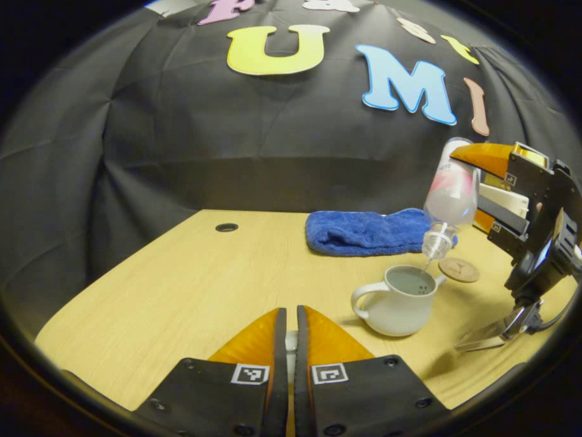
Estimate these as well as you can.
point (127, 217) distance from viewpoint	60.5 centimetres
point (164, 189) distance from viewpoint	59.9 centimetres
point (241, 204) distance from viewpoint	64.3 centimetres
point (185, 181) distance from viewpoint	59.9 centimetres
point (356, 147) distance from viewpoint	55.9 centimetres
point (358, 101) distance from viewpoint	50.7 centimetres
